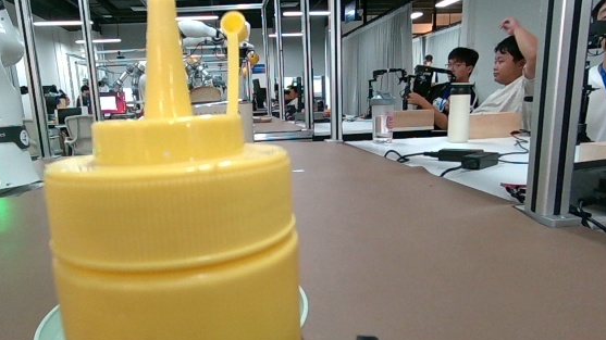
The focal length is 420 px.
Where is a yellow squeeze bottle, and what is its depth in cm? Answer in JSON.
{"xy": [172, 222], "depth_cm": 8.7}
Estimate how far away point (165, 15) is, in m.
0.11
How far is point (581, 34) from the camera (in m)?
0.52
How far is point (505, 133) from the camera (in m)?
1.62
